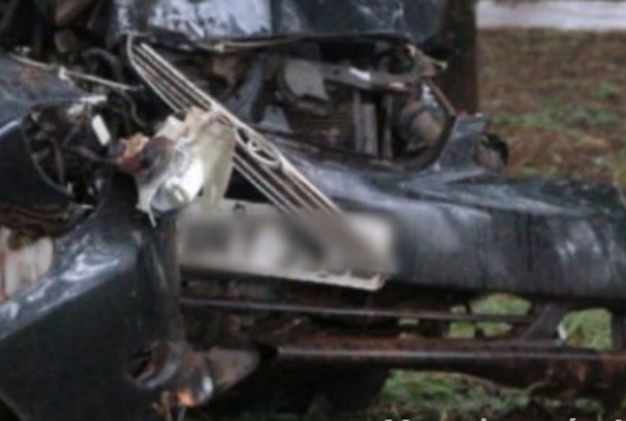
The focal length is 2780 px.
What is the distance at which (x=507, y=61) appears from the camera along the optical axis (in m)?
15.8

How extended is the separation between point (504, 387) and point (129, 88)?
1.19 metres

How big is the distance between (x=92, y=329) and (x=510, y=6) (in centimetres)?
1379

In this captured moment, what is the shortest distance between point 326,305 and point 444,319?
280 mm

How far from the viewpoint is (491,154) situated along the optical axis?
276 inches

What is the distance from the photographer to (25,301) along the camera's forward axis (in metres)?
5.67

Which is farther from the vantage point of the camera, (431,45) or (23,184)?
(431,45)

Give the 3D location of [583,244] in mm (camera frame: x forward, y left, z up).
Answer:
(6398, -623, -80)

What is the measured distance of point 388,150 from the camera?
679cm

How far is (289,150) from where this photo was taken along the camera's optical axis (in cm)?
623

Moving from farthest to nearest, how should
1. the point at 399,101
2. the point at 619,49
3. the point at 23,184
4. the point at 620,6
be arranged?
the point at 620,6 → the point at 619,49 → the point at 399,101 → the point at 23,184

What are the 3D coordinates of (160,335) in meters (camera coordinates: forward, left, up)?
(5.86, 0.32, -0.26)

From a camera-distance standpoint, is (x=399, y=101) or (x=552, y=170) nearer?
(x=399, y=101)

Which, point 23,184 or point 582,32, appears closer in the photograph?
point 23,184

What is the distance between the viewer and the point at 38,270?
5.91 m

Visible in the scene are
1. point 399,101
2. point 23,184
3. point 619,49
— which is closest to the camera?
point 23,184

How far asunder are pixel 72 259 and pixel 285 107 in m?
0.95

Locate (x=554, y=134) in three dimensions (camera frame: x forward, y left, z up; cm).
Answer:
(1270, -111, 35)

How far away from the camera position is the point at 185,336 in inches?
240

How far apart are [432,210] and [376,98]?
2.12 feet

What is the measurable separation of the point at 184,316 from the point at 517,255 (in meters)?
0.77

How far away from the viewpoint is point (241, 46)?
6.40 m

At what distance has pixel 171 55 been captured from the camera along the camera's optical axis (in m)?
6.32
